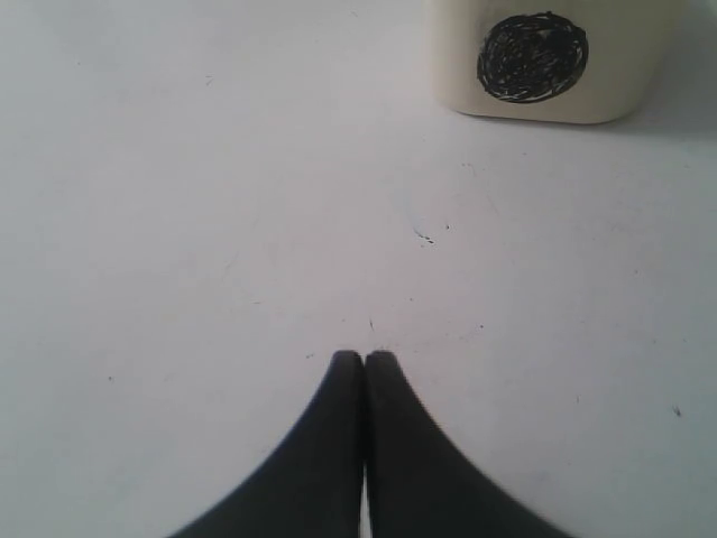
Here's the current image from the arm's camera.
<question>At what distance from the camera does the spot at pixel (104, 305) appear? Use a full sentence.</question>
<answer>In this image, the depth of the spot at pixel (104, 305) is roughly 29.9 centimeters.</answer>
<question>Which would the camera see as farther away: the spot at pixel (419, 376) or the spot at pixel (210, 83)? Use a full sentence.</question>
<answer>Between the spot at pixel (419, 376) and the spot at pixel (210, 83), the one lying at greater depth is the spot at pixel (210, 83).</answer>
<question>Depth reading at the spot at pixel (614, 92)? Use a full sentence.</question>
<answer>The camera sees the spot at pixel (614, 92) at a depth of 36.1 centimeters.</answer>
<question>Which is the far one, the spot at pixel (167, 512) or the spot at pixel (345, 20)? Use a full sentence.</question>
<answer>Between the spot at pixel (167, 512) and the spot at pixel (345, 20), the one lying at greater depth is the spot at pixel (345, 20).</answer>
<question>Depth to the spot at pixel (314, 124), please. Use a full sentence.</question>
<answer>The camera depth at the spot at pixel (314, 124) is 41.0 centimeters.</answer>
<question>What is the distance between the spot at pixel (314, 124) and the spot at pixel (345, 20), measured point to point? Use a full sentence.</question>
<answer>The spot at pixel (345, 20) lies at a distance from the spot at pixel (314, 124) of about 17.9 centimeters.</answer>
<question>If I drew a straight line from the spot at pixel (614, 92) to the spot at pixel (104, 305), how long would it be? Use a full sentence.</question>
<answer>From the spot at pixel (614, 92) to the spot at pixel (104, 305) it is 33.8 centimeters.</answer>
